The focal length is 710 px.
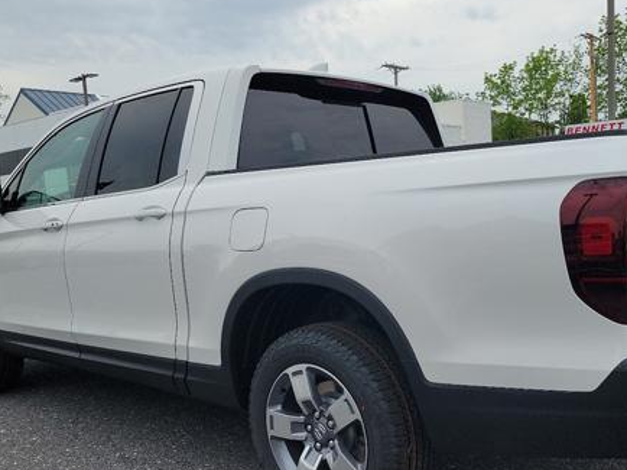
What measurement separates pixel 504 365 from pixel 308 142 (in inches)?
65.8

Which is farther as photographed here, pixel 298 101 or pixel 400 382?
pixel 298 101

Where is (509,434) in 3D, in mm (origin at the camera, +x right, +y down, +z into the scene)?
(611, 623, 2156)

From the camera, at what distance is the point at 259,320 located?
116 inches

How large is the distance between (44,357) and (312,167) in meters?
2.36

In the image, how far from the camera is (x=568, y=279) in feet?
6.53

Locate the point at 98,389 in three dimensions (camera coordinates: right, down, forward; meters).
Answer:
(-1.46, 1.06, 4.93)

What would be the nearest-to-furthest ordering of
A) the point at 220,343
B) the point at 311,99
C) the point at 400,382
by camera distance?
the point at 400,382 < the point at 220,343 < the point at 311,99

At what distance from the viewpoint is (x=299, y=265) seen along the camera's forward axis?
2.61 m

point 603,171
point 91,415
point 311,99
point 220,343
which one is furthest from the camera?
point 91,415

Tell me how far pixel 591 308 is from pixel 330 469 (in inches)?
45.7

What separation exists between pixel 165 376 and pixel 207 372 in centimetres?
30

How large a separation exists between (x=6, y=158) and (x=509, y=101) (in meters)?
31.1

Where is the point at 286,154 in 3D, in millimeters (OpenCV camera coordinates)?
(-121, -374, 3363)

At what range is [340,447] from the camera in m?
2.55

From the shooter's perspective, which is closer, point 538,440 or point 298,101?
point 538,440

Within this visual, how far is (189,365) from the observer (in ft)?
10.2

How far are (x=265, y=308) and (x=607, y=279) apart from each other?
1.43 metres

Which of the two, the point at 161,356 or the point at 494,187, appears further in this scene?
the point at 161,356

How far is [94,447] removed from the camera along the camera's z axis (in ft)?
12.3

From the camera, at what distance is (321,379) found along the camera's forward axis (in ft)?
8.62

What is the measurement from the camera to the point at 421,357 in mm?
2297

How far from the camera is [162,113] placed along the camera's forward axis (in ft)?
11.8
